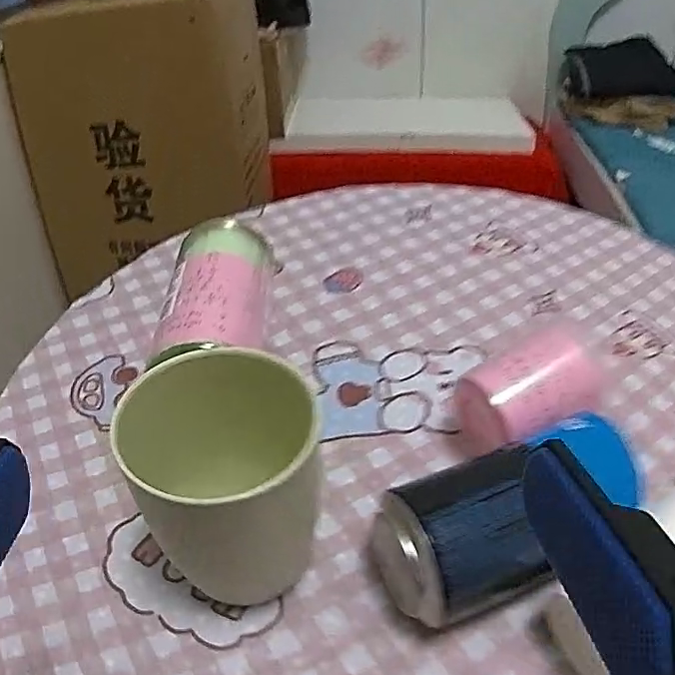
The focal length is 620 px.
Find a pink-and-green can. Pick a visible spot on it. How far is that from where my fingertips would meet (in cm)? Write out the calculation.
Where the fingertips would meet: pixel (275, 443), depth ≈ 12.9 cm
Pink-and-green can: pixel (215, 296), depth ≈ 35.4 cm
Forward = object depth - fingertip depth = 35.4 - 12.9 = 22.5 cm
Right of the fingertips ≈ -3.3 cm
Down from the fingertips ≈ -2.3 cm
Total distance = √(forward² + right² + down²) = √(22.5² + (-3.3)² + (-2.3)²) = 22.9 cm
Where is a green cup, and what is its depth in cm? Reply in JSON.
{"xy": [217, 473], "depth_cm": 27.4}
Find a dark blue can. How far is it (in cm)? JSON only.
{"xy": [482, 538], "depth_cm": 21.3}
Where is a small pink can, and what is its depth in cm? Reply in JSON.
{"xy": [530, 376], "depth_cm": 28.9}
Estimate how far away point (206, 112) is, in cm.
108.5
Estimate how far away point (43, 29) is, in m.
1.019
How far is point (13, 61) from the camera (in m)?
1.068
